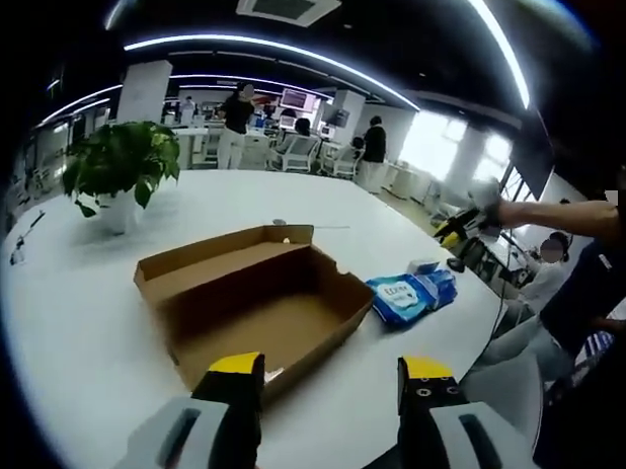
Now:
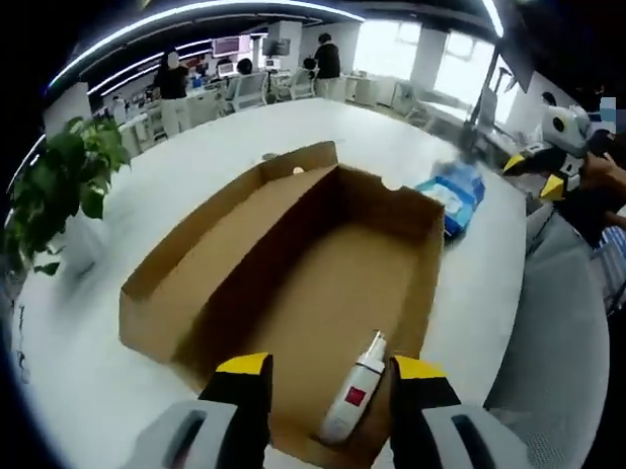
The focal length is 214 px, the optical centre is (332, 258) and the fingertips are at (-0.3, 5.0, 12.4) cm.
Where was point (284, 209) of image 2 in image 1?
[256, 261]
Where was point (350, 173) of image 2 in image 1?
[317, 254]
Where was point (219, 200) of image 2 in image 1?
[227, 239]
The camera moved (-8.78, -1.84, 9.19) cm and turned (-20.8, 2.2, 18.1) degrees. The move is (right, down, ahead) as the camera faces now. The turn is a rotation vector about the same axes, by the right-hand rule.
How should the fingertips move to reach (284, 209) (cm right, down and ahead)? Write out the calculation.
In image 1: (256, 261)
Lens distortion: small
With the camera's turn undone = (256, 261) rotated by (20.8, -2.2, -18.1) degrees = (236, 208)
Disparity in x = 236 - 284 = -48 px
Pixels from centre = 236 - 332 = -96 px
Depth = (focal length · move right - pixels from centre · move ahead) / disparity = (214 · (-8.78) - (-96) · 9.19) / (-48) = (-1878.92 - (-882.24)) / (-48) = -996.68 / (-48) = 20.8 cm
Right of the camera ≈ -4.9 cm
Down from the camera ≈ -5.0 cm
Offset = (right, down, depth) - fingertips = (-4.9, -5.0, 20.8) - (-0.3, 5.0, 12.4) = (-4.6, -10.0, 8.4) cm
If I closed now, would that point be between the fingertips? no
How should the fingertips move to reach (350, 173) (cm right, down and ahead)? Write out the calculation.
In image 1: (317, 254)
Lens distortion: small
With the camera's turn undone = (317, 254) rotated by (20.8, -2.2, -18.1) degrees = (294, 180)
Disparity in x = 294 - 350 = -56 px
Pixels from centre = 294 - 332 = -38 px
Depth = (focal length · move right - pixels from centre · move ahead) / disparity = (214 · (-8.78) - (-38) · 9.19) / (-56) = (-1878.92 - (-349.22)) / (-56) = -1529.7 / (-56) = 27.3 cm
Right of the camera ≈ 2.6 cm
Down from the camera ≈ -11.5 cm
Offset = (right, down, depth) - fingertips = (2.6, -11.5, 27.3) - (-0.3, 5.0, 12.4) = (2.9, -16.5, 14.9) cm
If I closed now, would that point be between the fingertips? no
